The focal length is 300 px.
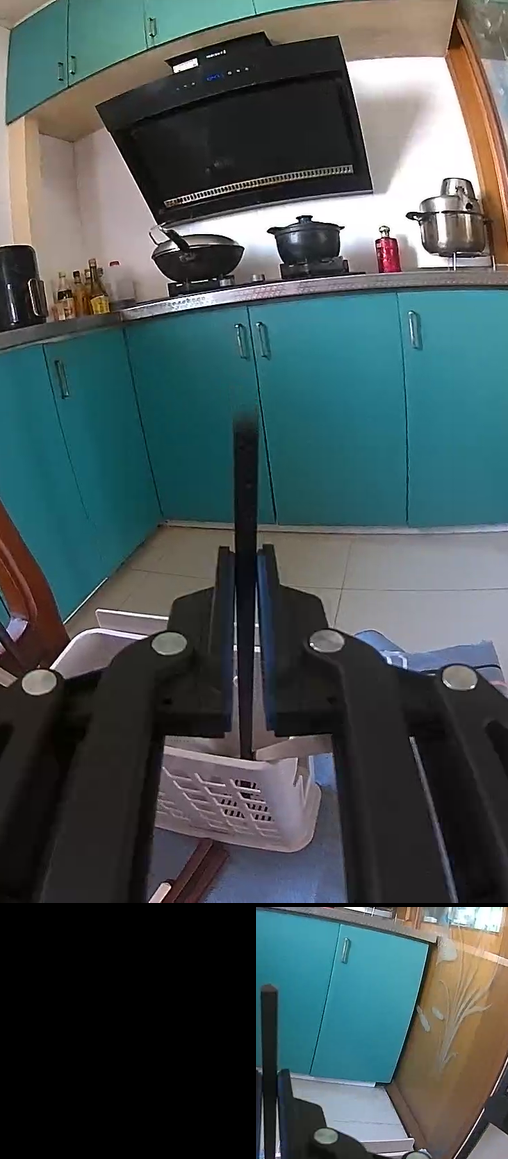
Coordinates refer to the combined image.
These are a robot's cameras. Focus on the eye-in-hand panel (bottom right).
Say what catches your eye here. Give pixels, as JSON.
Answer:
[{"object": "teal cabinets", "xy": [285, 993]}, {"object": "black chopstick", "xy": [269, 1042]}]

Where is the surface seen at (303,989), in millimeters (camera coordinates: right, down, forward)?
(-325, -181, 1192)

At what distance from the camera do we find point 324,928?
3.679ft

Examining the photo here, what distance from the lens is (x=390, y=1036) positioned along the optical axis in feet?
4.636

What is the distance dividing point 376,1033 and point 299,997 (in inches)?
15.73

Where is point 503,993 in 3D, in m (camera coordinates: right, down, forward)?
(0.399, -0.109, 0.893)

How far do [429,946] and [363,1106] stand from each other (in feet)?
2.596

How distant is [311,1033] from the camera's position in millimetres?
1282

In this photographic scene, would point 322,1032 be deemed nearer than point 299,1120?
No

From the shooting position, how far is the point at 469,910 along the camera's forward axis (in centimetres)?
109.6

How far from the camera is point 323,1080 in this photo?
55.81 inches

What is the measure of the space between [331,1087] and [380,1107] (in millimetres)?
255

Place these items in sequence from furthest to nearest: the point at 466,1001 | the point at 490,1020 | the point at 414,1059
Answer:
the point at 414,1059
the point at 466,1001
the point at 490,1020

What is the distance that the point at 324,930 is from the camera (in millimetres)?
1127

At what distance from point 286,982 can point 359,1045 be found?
0.451 meters

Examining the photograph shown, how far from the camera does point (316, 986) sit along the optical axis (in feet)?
3.955

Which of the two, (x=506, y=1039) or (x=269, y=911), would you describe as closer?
(x=506, y=1039)

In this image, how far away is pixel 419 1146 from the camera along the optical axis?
1.150 metres
